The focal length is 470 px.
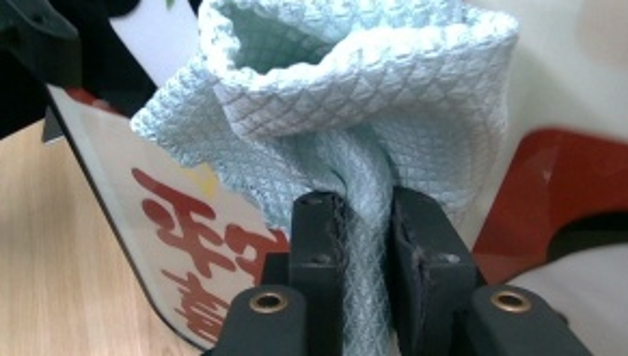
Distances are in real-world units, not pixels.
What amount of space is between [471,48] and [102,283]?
11.76 inches

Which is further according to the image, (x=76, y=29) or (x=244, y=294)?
(x=76, y=29)

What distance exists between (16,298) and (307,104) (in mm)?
323

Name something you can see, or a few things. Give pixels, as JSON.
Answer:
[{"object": "board", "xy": [622, 72]}]

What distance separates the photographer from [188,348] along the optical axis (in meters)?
0.265

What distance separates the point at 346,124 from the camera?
0.085 m

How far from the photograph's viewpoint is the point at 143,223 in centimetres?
19.9

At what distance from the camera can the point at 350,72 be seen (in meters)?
0.077

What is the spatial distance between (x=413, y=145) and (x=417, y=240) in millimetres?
21

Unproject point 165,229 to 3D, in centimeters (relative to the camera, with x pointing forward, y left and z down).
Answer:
(19.3, 6.1, 2.1)

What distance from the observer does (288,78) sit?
7.9cm

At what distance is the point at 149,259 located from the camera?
22.1 cm

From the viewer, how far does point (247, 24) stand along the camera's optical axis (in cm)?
8.4

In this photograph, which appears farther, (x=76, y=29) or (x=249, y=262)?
(x=249, y=262)

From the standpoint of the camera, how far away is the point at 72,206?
0.353 m

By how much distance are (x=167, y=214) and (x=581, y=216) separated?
0.143 meters

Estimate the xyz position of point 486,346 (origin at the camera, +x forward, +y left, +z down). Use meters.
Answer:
(0.063, -0.024, 0.023)

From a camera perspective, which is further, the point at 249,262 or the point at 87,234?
the point at 87,234
